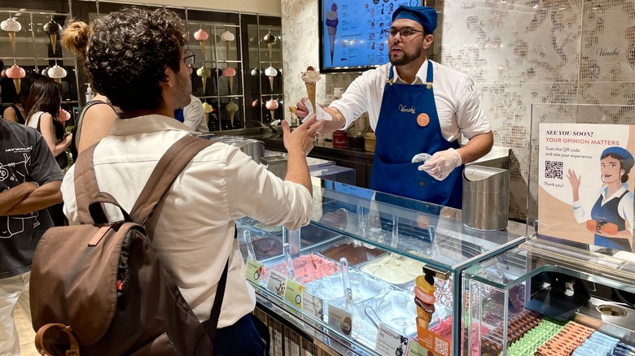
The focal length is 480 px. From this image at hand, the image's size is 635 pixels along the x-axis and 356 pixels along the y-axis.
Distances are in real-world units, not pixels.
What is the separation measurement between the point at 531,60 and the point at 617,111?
2601 mm

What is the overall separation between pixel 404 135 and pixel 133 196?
1.83 meters

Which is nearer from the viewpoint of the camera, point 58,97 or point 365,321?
point 365,321

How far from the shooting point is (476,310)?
116cm

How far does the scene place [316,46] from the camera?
526 centimetres

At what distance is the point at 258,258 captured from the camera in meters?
2.06

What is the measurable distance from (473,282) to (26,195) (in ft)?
6.57

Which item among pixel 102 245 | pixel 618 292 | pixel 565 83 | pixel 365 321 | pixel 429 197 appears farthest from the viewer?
pixel 565 83

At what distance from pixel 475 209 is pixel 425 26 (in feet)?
4.65

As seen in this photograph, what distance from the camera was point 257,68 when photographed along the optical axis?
591 cm

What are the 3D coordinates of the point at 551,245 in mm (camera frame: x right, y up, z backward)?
(598, -171, -1216)

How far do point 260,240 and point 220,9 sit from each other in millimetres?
4290

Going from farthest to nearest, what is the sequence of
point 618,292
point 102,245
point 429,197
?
point 429,197, point 618,292, point 102,245

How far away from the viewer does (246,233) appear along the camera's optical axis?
6.84 feet

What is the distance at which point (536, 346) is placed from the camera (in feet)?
3.76

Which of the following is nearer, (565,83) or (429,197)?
(429,197)

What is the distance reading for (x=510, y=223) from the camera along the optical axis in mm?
1600

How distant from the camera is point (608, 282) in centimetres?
109

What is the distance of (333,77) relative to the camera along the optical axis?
4.98m

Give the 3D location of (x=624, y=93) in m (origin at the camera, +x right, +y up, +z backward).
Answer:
(1.79, 0.50, -2.79)

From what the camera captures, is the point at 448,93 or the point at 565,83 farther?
the point at 565,83

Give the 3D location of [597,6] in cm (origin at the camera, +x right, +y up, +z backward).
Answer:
(174, 106, -296)

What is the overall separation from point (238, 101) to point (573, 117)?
5.14 metres
